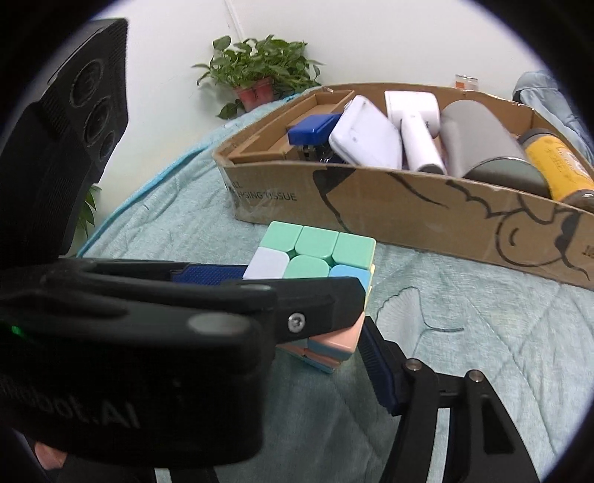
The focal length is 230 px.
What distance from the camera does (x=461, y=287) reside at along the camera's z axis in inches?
5.21

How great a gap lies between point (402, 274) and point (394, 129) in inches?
5.65

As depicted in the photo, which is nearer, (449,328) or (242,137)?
(449,328)

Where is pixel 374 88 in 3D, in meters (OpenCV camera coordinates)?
(0.150, -0.328, 0.341)

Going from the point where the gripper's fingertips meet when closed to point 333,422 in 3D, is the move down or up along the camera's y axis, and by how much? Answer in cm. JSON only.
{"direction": "down", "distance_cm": 5.7}

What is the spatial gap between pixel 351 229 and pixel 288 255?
8.8cm

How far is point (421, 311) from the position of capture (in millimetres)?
132

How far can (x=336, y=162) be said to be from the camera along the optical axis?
151mm

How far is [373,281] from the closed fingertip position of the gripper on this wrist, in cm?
6.4

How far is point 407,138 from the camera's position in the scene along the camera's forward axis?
0.161 meters

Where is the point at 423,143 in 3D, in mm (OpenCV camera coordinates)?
(98, -88, 144)

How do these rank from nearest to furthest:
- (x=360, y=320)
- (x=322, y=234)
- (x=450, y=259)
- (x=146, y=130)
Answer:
(x=360, y=320) < (x=322, y=234) < (x=450, y=259) < (x=146, y=130)

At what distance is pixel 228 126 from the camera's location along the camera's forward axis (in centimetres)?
51.2

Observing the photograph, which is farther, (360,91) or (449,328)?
(360,91)

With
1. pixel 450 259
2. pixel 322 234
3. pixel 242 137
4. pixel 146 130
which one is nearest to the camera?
pixel 322 234

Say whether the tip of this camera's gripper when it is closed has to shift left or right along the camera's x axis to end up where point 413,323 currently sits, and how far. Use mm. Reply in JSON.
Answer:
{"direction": "right", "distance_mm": 73}

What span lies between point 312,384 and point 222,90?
1060 millimetres

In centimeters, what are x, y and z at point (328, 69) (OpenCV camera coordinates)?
(12.2, -74.6, 68.1)

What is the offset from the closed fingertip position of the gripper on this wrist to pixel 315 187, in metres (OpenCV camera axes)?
(0.012, -0.087, 0.035)

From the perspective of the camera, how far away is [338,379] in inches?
4.69

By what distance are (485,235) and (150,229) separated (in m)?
0.419

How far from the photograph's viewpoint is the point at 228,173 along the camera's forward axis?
19.5cm

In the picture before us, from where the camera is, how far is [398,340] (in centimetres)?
12.5

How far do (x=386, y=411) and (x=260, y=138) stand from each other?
0.294m

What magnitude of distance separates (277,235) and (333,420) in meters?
0.108

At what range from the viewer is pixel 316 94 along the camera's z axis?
35.6cm

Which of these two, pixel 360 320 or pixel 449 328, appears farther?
pixel 449 328
